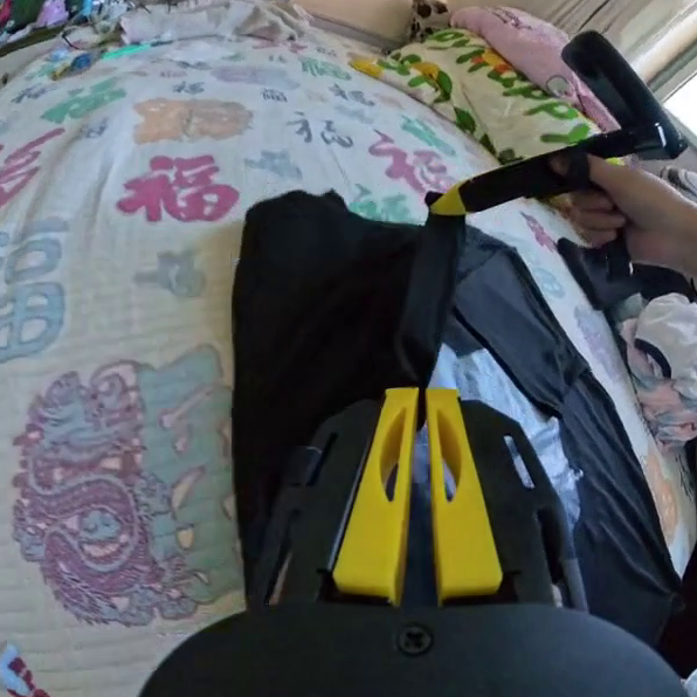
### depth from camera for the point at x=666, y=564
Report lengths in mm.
Around 249 millimeters

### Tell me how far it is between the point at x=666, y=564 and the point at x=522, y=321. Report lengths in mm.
Around 430 millimeters

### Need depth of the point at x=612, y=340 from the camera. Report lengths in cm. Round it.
Around 51 centimeters

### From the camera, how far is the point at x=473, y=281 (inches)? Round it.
Around 15 inches

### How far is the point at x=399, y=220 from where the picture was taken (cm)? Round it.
Around 40 centimeters

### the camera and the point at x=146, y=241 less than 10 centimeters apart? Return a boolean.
False

